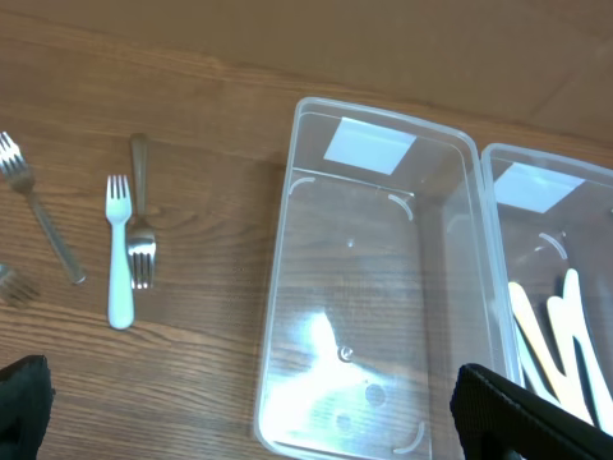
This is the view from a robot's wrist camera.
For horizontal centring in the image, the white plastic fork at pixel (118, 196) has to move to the right.
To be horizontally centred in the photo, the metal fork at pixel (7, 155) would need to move right.
